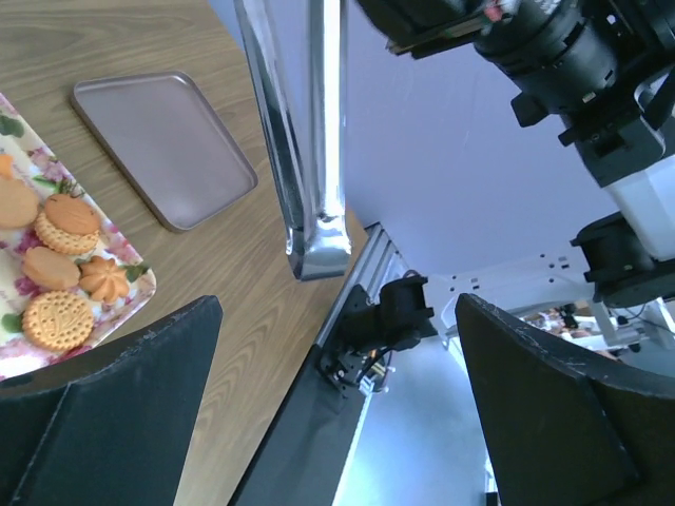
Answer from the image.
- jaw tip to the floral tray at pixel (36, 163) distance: 35.4 cm
